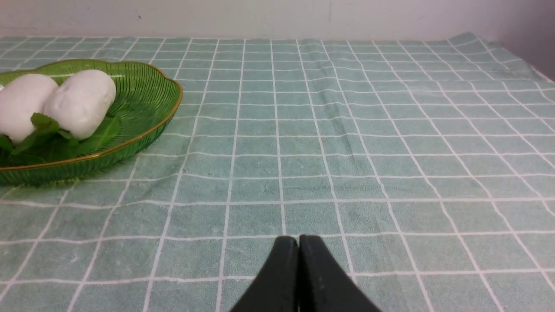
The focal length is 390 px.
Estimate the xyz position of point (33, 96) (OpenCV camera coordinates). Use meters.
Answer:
(-0.250, -0.066, 0.390)

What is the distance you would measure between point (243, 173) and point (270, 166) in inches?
1.15

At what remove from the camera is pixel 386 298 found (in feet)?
0.908

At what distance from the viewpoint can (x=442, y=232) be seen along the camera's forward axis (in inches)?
13.05

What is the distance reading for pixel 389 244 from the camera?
318mm

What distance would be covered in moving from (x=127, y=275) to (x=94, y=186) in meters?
0.115

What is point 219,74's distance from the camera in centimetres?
58.7

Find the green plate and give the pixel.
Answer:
(143, 125)

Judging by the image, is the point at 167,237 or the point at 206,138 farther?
the point at 206,138

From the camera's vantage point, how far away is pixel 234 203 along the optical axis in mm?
351

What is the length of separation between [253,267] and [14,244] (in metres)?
0.184

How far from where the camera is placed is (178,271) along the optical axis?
29.0 cm

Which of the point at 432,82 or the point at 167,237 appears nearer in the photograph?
the point at 167,237

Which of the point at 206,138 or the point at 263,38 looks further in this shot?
the point at 263,38

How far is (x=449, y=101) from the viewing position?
535mm

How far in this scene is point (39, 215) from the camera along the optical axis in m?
0.329

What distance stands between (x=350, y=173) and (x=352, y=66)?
290 millimetres

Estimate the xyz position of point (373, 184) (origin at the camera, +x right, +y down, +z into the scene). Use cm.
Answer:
(8.5, 2.1, 38.0)
